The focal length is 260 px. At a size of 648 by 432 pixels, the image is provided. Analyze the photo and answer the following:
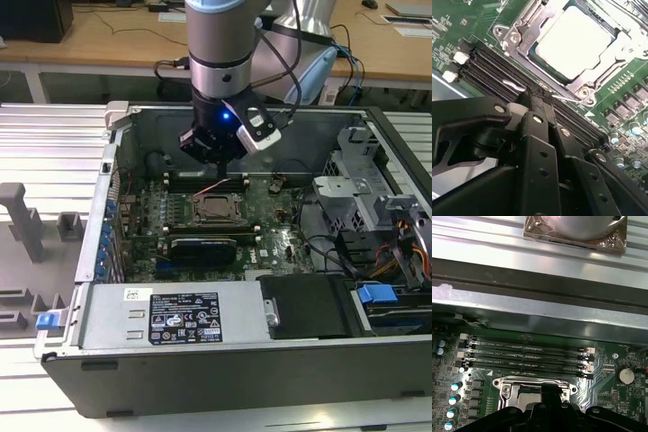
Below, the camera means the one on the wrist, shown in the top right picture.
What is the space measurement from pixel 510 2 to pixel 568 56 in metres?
0.057

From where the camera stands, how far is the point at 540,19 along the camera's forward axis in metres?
0.179

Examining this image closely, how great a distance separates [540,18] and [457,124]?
11.7cm

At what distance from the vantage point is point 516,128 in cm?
11.5

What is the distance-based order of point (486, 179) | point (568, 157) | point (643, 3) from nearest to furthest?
1. point (486, 179)
2. point (568, 157)
3. point (643, 3)

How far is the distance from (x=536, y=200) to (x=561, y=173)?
0.126ft

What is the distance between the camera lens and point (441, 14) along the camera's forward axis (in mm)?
189

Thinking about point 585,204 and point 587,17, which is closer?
point 585,204

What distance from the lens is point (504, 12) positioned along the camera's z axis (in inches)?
7.28

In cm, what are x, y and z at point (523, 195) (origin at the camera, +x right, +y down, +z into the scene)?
(-0.5, 2.4, 6.8)

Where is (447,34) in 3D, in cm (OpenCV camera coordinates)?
(-7.3, -5.8, 19.7)

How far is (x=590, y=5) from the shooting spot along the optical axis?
0.173 metres

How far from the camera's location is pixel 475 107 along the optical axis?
10.1 centimetres

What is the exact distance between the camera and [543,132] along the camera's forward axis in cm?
11.4

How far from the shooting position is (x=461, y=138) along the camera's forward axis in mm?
103

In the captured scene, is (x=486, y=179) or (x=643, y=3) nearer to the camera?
(x=486, y=179)

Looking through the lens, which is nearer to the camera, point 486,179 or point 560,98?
point 486,179

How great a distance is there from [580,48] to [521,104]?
69mm

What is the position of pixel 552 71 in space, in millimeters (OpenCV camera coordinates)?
(10, -29, 203)

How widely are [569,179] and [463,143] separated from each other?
0.148 feet

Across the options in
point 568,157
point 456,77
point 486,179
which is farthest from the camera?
point 456,77

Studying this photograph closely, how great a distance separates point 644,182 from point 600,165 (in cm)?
16.6

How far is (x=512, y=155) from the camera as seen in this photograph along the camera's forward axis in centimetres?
10.1
